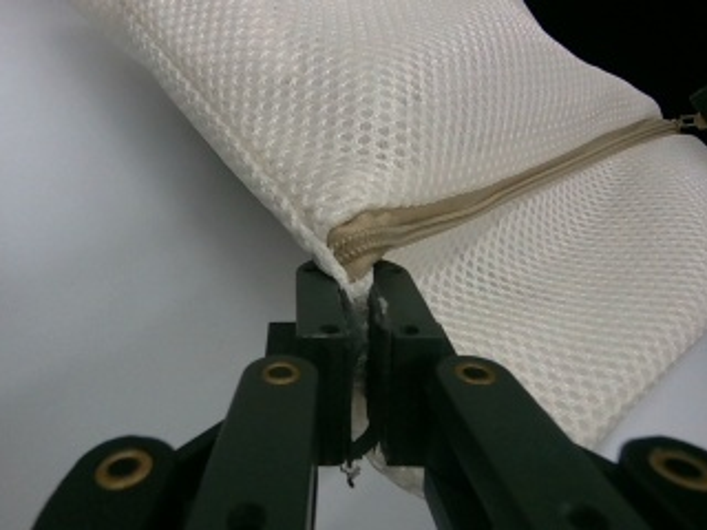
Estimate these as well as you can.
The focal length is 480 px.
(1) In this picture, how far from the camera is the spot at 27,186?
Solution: 17.7 centimeters from the camera.
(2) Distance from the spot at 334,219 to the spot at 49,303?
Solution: That's roughly 11.0 centimeters.
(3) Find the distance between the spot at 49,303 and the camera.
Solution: It's about 15.3 centimeters away.
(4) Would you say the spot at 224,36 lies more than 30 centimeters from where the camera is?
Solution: no
